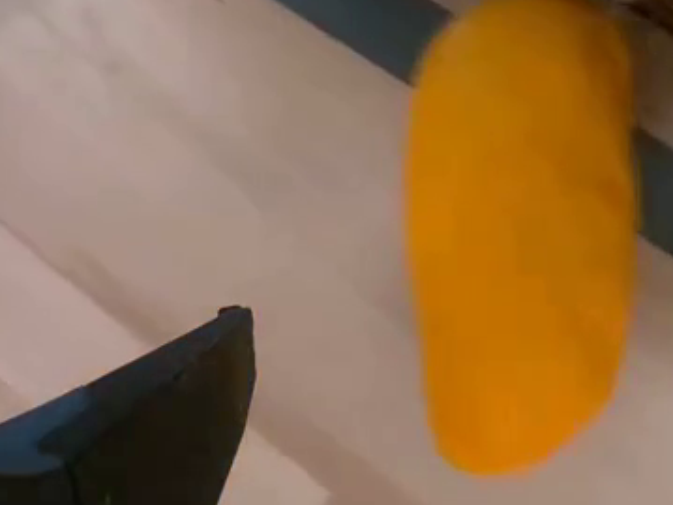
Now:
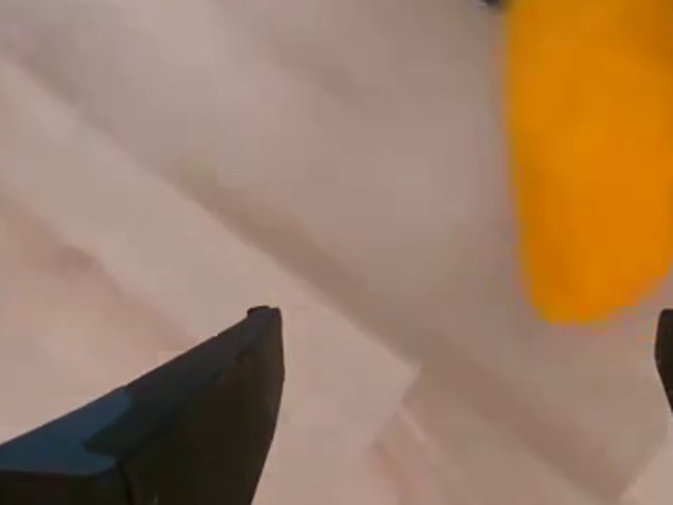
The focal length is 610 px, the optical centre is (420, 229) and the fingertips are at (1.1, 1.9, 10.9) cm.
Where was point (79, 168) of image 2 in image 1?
out of view
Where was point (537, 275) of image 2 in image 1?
[437, 425]
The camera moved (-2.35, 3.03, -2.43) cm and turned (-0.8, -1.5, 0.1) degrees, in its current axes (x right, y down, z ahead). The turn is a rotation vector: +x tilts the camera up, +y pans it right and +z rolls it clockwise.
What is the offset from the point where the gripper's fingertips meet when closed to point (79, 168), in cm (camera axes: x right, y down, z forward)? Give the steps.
Match in image 1: out of view, so can't triangulate
Estimated depth ≈ 24.8 cm
Right of the camera = (x − centre x) × depth ÷ focal length = (79 − 420) × 24.8 ÷ 610 = -13.9 cm
Down from the camera = (y − centre y) × depth ÷ focal length = (168 − 229) × 24.8 ÷ 610 = -2.5 cm
From the fingertips = (right, down, depth) − fingertips = (-13.9, -2.5, 24.8) − (1.1, 1.9, 10.9) = (-15.0, -4.4, 13.9) cm
Between the fingers? no
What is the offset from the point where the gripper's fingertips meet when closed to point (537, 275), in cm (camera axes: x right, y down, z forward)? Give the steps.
Match in image 1: (437, 425)
Lens distortion: small
With the camera's turn undone = (437, 425) rotated by (0.8, 1.5, -0.1) degrees = (453, 416)
Disparity in y = 416 − 275 = 141 px
Pixels from centre = 416 − 229 = 187 px
Depth = (focal length × move down − pixels from centre × move ahead) ÷ disparity = (610 × 3.03 − 187 × (-2.43)) ÷ 141 = (1848.3 − (-454.41)) ÷ 141 = 2302.71 ÷ 141 = 16.3 cm
Right of the camera = (x − centre x) × depth ÷ focal length = (537 − 420) × 16.3 ÷ 610 = 3.1 cm
Down from the camera = (y − centre y) × depth ÷ focal length = (275 − 229) × 16.3 ÷ 610 = 1.2 cm
From the fingertips = (right, down, depth) − fingertips = (3.1, 1.2, 16.3) − (1.1, 1.9, 10.9) = (2.0, -0.7, 5.4) cm
Between the fingers? no
